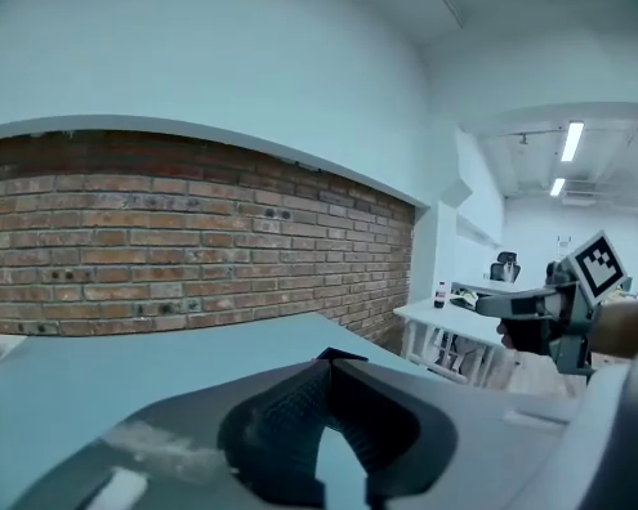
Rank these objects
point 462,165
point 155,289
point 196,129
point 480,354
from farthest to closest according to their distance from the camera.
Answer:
point 462,165 > point 480,354 > point 155,289 > point 196,129

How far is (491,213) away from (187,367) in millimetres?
3842

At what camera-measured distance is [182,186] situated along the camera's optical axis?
0.548 meters

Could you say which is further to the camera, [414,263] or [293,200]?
[414,263]

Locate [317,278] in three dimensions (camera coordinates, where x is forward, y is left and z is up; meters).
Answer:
(0.887, 0.006, -0.110)

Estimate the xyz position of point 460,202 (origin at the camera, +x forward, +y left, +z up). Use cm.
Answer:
(133.9, -113.7, 42.9)

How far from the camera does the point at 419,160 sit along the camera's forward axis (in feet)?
3.689

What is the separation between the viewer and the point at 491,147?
7.125 ft

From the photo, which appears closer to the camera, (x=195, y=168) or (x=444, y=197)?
(x=195, y=168)

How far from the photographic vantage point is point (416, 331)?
4.002 ft

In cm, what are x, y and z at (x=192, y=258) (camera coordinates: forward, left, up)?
(58.7, 42.1, -0.9)

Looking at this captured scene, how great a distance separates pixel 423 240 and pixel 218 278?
1.296 meters

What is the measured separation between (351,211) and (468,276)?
93.87 inches

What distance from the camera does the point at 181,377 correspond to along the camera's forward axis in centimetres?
35.0

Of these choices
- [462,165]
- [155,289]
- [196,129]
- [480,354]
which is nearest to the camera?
[196,129]

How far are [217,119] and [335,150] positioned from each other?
0.448 meters

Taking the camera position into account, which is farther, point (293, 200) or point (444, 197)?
point (444, 197)

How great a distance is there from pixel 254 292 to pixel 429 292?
116.3cm

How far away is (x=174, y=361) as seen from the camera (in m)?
0.403

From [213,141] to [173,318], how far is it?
62.6cm

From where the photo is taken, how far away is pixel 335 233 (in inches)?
36.59

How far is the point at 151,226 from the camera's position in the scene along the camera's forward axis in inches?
19.80

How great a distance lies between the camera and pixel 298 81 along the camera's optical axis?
605 mm
